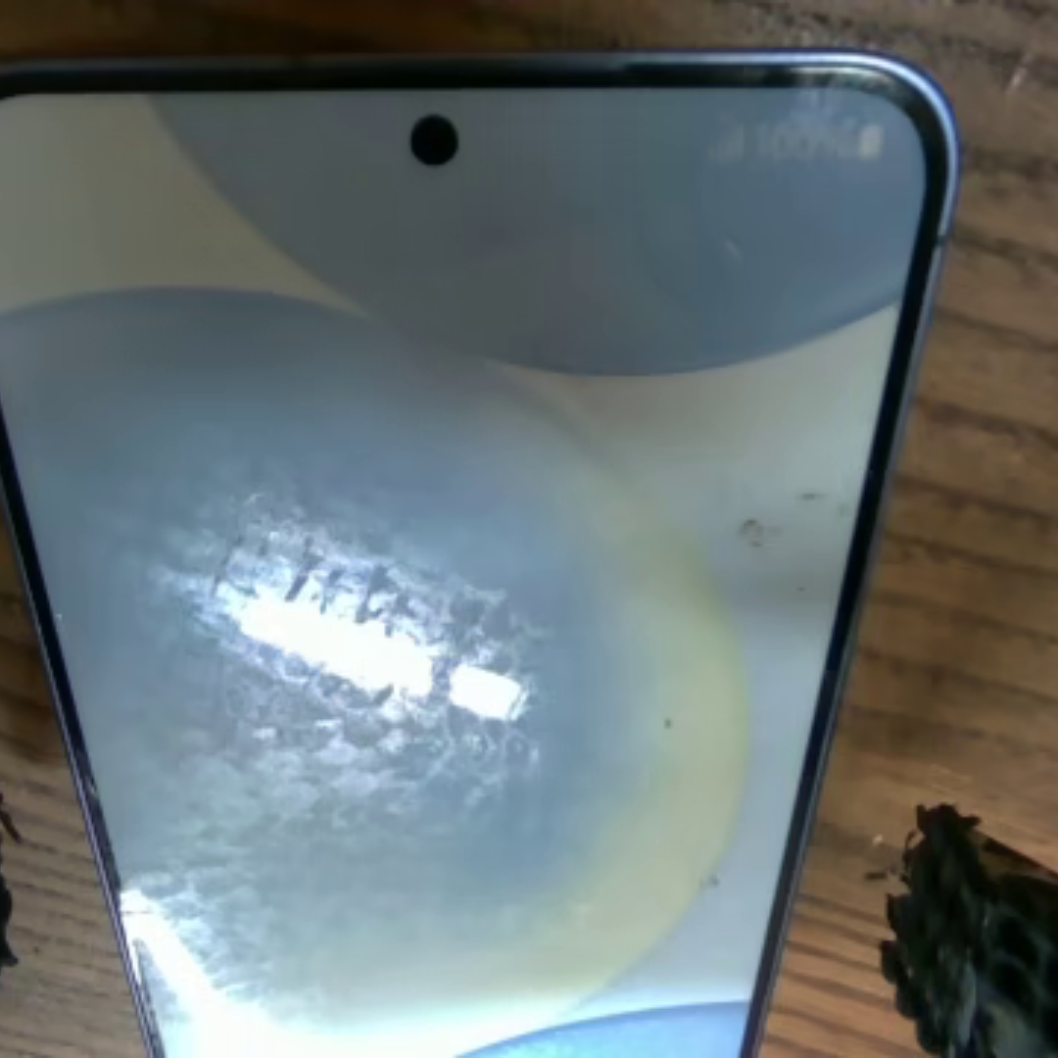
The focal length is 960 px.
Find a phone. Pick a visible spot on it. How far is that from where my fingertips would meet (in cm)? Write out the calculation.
Where the fingertips would meet: at (454, 867), depth ~ 9.5 cm
Phone: at (445, 327), depth ~ 7.6 cm
Forward = object depth - fingertip depth = 7.6 - 9.5 = -1.9 cm
Right of the fingertips ~ -0.1 cm
Down from the fingertips ~ -5.0 cm
Straight-line distance = sqrt(forward**2 + right**2 + down**2) = sqrt((-1.9)**2 + (-0.1)**2 + (-5.0)**2) = 5.3 cm
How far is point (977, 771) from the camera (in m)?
0.108
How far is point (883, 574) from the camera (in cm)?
9.6
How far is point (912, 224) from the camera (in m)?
0.071
